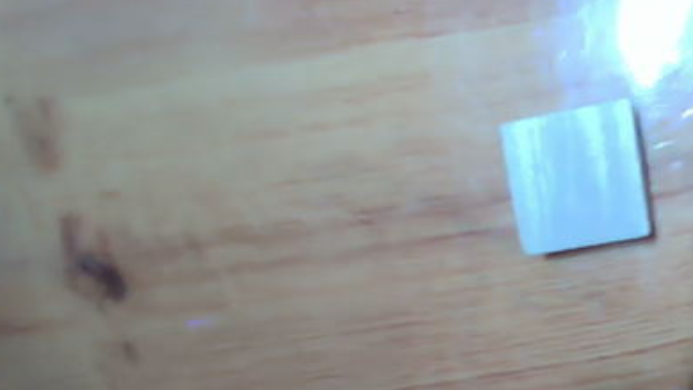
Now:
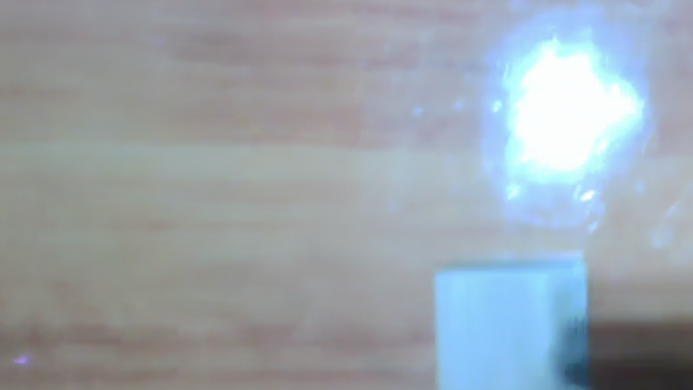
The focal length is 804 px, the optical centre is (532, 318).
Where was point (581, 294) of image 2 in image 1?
[626, 123]
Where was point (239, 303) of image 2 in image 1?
[347, 190]
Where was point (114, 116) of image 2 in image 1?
[225, 46]
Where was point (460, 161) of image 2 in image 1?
[513, 33]
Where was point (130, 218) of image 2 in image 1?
[251, 130]
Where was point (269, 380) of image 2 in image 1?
[381, 252]
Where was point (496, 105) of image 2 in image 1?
out of view
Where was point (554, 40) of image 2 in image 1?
out of view
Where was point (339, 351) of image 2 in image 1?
[434, 220]
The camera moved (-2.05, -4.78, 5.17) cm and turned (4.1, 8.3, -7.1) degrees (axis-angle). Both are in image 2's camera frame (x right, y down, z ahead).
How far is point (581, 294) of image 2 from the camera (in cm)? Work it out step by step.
Match in image 1: (626, 123)
Lens distortion: small
Corrected for the turn = (626, 123) rotated by (-4.1, -8.3, 7.1) degrees = (528, 190)
Shift in y = 190 - 294 = -104 px
Pixels from centre = 190 - 318 = -128 px
Depth = (focal length * move down - pixels from centre * move ahead) / shift = (804 * (-4.78) - (-128) * 5.17) / (-104) = (-3843.12 - (-661.76)) / (-104) = -3181.36 / (-104) = 30.6 cm
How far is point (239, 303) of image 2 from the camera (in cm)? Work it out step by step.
Match in image 1: (347, 190)
Lens distortion: small
Corrected for the turn = (347, 190) rotated by (-4.1, -8.3, 7.1) degrees = (237, 214)
Shift in y = 214 - 303 = -89 px
Pixels from centre = 214 - 318 = -104 px
Depth = (focal length * move down - pixels from centre * move ahead) / shift = (804 * (-4.78) - (-104) * 5.17) / (-89) = (-3843.12 - (-537.68)) / (-89) = -3305.44 / (-89) = 37.1 cm
